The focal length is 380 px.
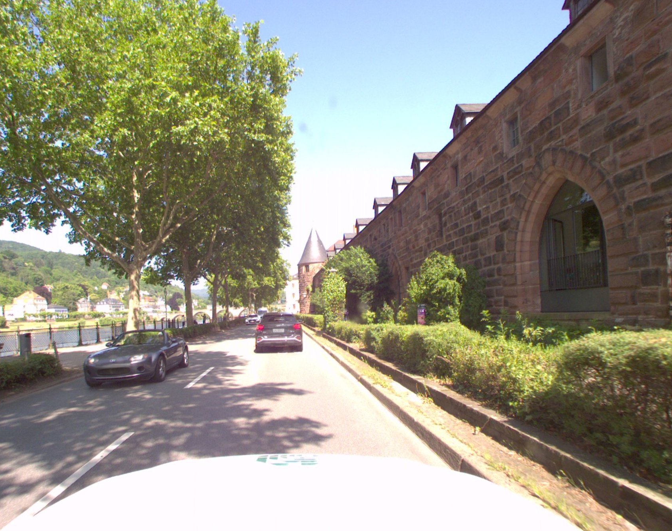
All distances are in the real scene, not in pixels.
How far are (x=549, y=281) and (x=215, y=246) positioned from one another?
3060cm

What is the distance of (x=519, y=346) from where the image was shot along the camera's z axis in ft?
17.2

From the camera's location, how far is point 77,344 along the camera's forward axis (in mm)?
19736

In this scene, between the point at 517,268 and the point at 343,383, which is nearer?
the point at 343,383

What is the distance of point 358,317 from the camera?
31.2 metres

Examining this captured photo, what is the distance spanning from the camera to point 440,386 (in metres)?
5.60

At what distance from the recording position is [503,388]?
4506 millimetres

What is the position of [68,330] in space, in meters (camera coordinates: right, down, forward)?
(-15.21, 3.57, 19.71)

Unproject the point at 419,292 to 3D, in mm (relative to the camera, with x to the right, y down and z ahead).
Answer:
(3772, 1275, 18597)

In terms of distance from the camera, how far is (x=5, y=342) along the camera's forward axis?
579 inches

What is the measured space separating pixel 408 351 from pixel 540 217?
32.1ft

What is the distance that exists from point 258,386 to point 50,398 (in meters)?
4.21

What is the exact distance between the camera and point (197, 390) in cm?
700

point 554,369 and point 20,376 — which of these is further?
point 20,376

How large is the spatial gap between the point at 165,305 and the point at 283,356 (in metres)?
22.2

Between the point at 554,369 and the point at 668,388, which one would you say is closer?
the point at 668,388

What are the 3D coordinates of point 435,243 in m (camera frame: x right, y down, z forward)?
(5.24, -1.11, 22.17)

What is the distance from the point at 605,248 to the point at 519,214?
3.37 metres

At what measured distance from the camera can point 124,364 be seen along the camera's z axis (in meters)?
7.97

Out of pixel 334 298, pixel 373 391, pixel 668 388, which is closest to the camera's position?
pixel 668 388

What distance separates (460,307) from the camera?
1575cm

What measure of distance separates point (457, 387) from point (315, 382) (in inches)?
128

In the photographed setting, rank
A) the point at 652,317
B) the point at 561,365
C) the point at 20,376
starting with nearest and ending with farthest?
the point at 561,365 → the point at 20,376 → the point at 652,317
